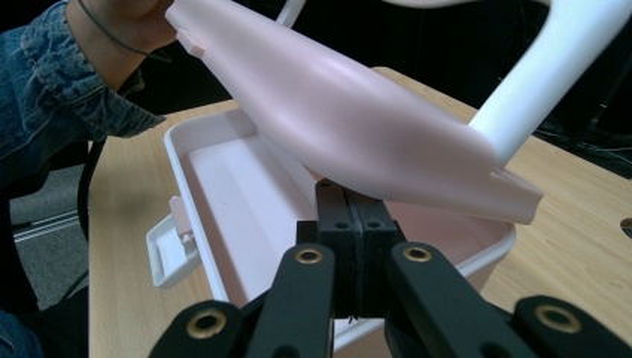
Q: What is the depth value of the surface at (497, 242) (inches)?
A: The camera is 6 in from the surface at (497, 242).
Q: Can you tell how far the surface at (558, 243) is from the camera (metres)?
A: It's roughly 0.33 m from the lens.
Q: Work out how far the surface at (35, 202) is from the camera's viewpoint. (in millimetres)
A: 1339 mm, roughly.
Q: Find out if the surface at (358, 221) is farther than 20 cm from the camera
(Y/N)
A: N
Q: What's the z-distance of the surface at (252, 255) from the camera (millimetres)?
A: That's 191 mm.
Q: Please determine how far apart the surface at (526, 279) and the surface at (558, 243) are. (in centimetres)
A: roughly 7 cm
